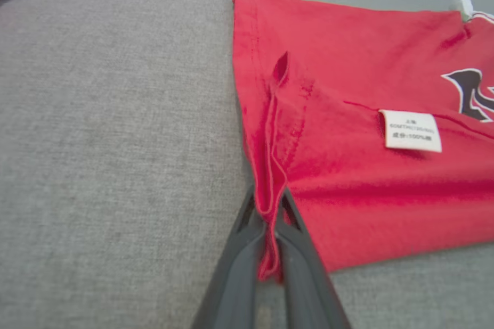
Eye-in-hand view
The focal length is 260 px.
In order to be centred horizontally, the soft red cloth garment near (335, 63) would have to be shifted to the left.
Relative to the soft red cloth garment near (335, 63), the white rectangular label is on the right in the image.
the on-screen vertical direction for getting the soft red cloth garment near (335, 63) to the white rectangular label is down
